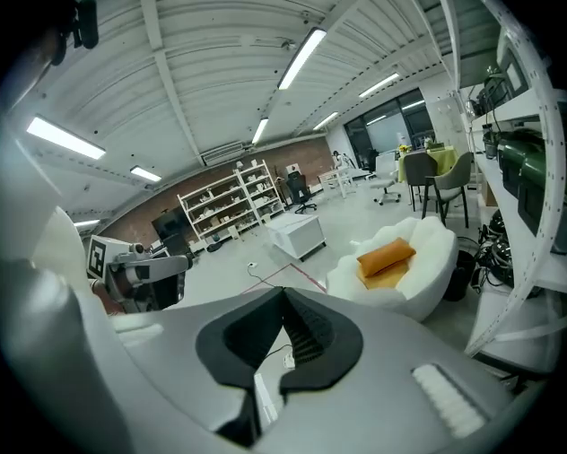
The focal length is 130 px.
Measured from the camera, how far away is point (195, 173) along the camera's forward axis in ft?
12.712

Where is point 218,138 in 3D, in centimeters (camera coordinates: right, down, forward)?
(-178.5, -238.3, 303.5)

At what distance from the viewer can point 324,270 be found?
4.476 ft

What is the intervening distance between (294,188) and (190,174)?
353.3 centimetres

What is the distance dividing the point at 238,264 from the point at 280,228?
1.129 meters

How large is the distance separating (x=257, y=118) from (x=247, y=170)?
5.330 feet

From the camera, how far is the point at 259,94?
6.416 feet

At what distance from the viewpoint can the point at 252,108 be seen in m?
2.333

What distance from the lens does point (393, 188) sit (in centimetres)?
249.8

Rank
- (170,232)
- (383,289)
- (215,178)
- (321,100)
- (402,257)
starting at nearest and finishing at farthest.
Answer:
(383,289), (402,257), (321,100), (170,232), (215,178)

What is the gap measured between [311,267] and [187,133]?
10.357 ft

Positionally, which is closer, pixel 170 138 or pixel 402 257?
pixel 402 257

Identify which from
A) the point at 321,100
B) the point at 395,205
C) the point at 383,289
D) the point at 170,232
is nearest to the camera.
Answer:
the point at 383,289

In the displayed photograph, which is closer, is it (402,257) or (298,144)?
(402,257)

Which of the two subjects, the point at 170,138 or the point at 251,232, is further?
the point at 251,232

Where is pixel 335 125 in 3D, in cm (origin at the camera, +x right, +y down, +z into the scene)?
(215.5, -414.1, 445.0)

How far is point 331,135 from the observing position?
4.816m

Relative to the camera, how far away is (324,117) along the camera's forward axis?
12.500ft

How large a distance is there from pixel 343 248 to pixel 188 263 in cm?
166.8

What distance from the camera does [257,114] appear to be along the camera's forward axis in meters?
2.672

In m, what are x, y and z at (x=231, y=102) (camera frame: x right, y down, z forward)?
(-1.016, -2.356, 1.886)

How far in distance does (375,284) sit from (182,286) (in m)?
0.935

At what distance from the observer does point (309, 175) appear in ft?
16.913
